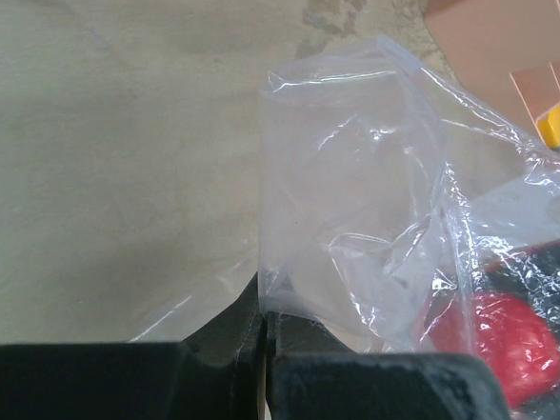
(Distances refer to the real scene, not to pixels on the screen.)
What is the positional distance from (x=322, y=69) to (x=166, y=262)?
13.6 centimetres

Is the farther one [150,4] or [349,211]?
[349,211]

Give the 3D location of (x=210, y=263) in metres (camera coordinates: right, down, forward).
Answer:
(-0.033, 0.026, 0.179)

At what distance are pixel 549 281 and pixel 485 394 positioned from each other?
26.4 centimetres

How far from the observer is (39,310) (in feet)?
0.443

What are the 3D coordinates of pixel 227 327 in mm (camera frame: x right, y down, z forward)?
(-12, 28, 87)

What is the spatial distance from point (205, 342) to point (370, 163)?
0.521ft

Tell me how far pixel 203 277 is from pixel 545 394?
207 mm

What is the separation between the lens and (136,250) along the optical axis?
15.7 centimetres

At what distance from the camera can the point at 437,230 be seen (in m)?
0.227

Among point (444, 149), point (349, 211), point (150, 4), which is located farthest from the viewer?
point (444, 149)

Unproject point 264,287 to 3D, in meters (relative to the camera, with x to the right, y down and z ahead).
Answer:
(-0.005, 0.025, 0.120)

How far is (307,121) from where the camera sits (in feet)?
0.654

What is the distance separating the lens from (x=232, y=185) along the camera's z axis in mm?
187

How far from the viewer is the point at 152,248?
6.35 inches

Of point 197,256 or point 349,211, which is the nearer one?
point 197,256

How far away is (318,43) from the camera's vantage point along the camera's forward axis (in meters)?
0.225

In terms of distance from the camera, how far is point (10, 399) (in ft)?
0.099

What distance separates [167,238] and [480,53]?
0.302 m

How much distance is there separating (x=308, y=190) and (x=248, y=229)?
3.7cm

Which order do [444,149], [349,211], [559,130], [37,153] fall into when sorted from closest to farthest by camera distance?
[37,153] → [349,211] → [444,149] → [559,130]

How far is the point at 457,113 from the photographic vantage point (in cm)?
26.7

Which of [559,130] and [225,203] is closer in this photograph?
[225,203]
